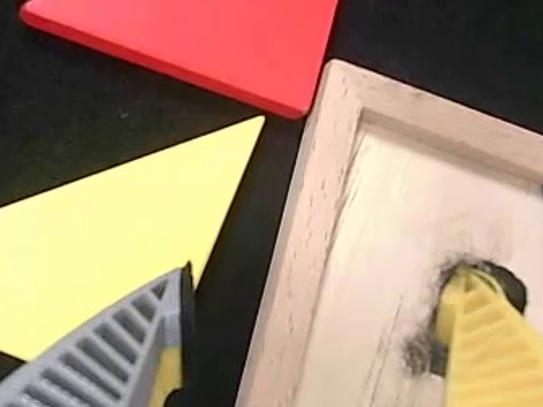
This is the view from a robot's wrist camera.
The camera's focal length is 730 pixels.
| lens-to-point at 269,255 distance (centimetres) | 17 |
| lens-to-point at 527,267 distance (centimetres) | 18 |
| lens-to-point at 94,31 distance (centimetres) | 16 |
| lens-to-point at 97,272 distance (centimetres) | 15 |
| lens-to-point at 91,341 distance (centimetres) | 11 |
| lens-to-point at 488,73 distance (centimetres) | 19 |
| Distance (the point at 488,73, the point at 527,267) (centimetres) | 5 |
